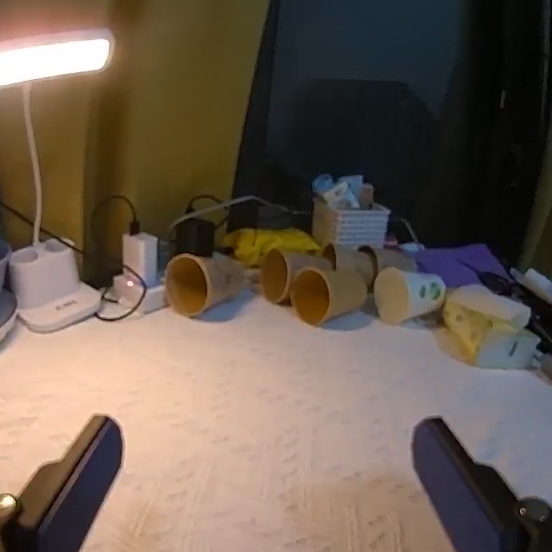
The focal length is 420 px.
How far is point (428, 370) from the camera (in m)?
0.434
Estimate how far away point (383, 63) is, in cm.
77.1
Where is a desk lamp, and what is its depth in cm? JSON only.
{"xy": [53, 298], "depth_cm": 46.2}
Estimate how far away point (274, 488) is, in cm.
27.8
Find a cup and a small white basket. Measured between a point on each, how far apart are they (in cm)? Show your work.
Cup: pixel (402, 295), depth ≈ 50.2 cm
Small white basket: pixel (356, 227), depth ≈ 61.5 cm
Gap across the image ≈ 11.2 cm
Depth gap = 61.5 − 50.2 = 11.3 cm
Straight-line distance = √(gap across the image² + depth gap²) = √(11.2² + 11.3²) = 15.9 cm
